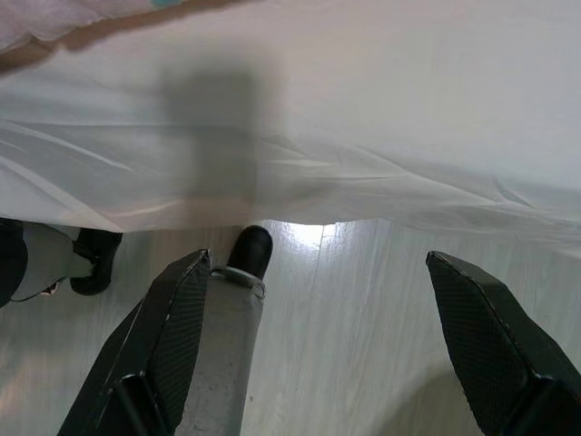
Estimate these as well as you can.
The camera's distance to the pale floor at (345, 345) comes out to 0.714 m.
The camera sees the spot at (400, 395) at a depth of 0.732 m.
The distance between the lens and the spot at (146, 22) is 0.188 m.
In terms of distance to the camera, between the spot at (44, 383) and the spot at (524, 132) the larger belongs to the spot at (44, 383).
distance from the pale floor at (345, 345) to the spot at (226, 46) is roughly 0.638 m
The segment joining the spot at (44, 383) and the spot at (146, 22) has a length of 0.779 m.
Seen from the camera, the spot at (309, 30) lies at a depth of 0.198 m.
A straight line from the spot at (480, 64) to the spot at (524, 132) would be 0.050 m long.
